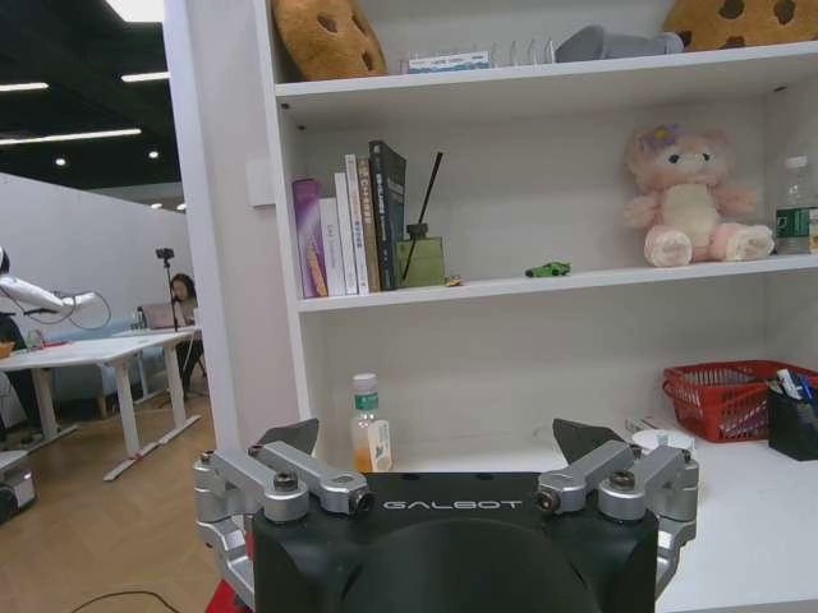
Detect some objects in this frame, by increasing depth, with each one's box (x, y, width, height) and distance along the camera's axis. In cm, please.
- white desk: [395, 434, 423, 179], 63.7 cm
- brown cookie plush: [274, 0, 113, 80], 78.6 cm
- book: [345, 155, 24, 140], 85.4 cm
- plastic bottle: [351, 373, 41, 100], 85.7 cm
- book: [358, 158, 23, 134], 86.5 cm
- book: [334, 172, 24, 123], 86.6 cm
- book: [293, 179, 35, 120], 86.7 cm
- book: [320, 198, 26, 98], 87.5 cm
- book: [369, 140, 37, 151], 89.2 cm
- green toy car: [525, 262, 46, 16], 89.8 cm
- red plastic basket: [663, 360, 155, 83], 92.4 cm
- plastic bottle: [776, 156, 39, 98], 92.4 cm
- green reed diffuser: [397, 152, 48, 135], 93.7 cm
- pink teddy bear: [625, 125, 150, 142], 94.5 cm
- white desk: [0, 332, 199, 148], 305.9 cm

